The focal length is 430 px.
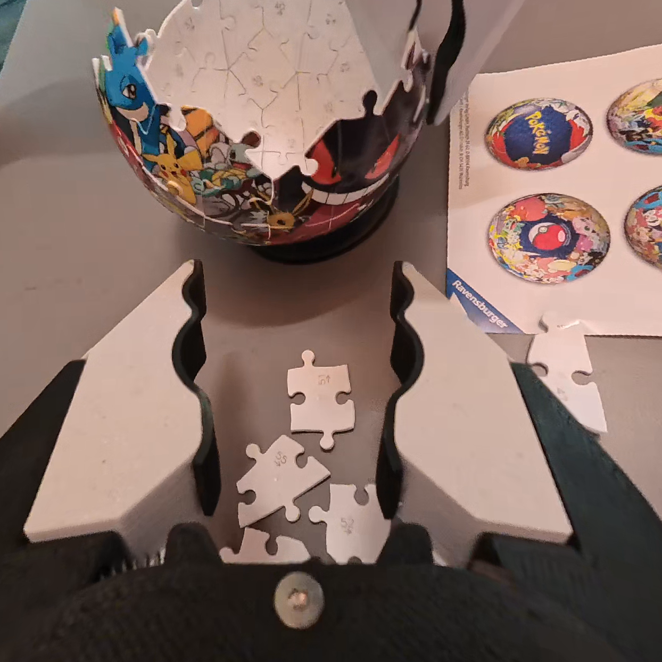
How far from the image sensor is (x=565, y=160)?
0.199 metres

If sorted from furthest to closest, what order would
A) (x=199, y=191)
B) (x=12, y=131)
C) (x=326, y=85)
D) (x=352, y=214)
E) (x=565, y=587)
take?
(x=12, y=131) > (x=326, y=85) > (x=352, y=214) > (x=199, y=191) > (x=565, y=587)

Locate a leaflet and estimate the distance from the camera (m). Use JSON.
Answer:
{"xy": [617, 310], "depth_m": 0.170}

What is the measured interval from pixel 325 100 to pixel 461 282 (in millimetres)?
118

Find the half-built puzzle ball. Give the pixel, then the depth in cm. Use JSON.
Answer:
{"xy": [352, 172], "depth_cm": 13.9}

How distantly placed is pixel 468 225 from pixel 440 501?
15.6 cm

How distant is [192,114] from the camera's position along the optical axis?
0.377 ft

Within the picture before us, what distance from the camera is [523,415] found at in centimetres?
8.3

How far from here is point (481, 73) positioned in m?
0.229

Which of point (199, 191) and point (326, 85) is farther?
point (326, 85)

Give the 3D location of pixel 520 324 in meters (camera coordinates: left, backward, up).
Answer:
(-0.074, -0.177, 0.004)

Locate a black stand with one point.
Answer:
[318,249]

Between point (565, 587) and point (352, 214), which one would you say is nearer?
point (565, 587)

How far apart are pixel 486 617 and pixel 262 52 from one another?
0.790 ft

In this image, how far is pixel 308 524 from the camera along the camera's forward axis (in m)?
0.168

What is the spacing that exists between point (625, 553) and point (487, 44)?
149 mm

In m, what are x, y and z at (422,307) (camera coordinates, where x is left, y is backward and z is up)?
(-0.022, -0.109, 0.006)

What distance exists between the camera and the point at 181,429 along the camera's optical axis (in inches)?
2.93

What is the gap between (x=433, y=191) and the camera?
20.9cm

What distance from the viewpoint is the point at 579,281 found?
178 mm
